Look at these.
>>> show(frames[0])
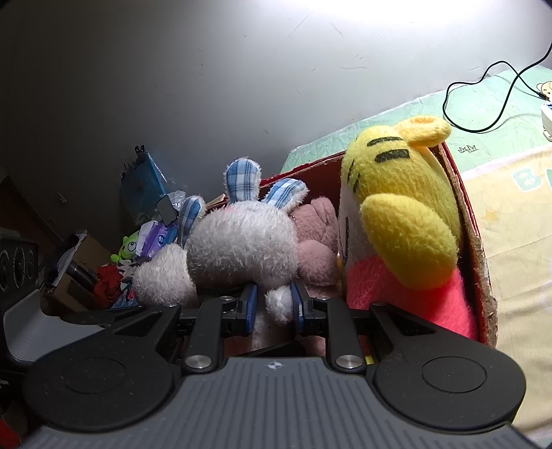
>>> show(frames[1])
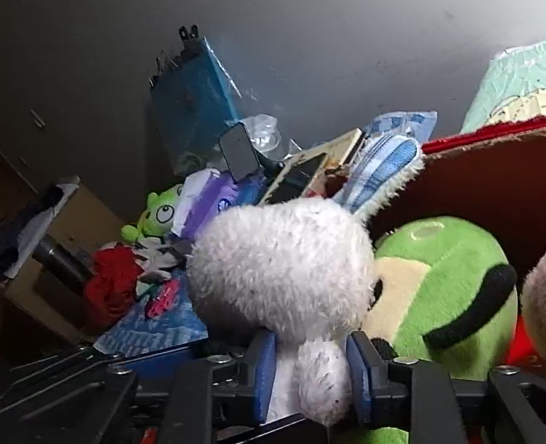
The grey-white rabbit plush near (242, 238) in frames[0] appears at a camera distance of fourteen centimetres.
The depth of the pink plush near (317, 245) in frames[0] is seventeen centimetres.
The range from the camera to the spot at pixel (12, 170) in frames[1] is two hundred twenty-seven centimetres.
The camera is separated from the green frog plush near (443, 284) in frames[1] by sixteen centimetres.
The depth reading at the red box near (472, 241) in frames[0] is nine centimetres.
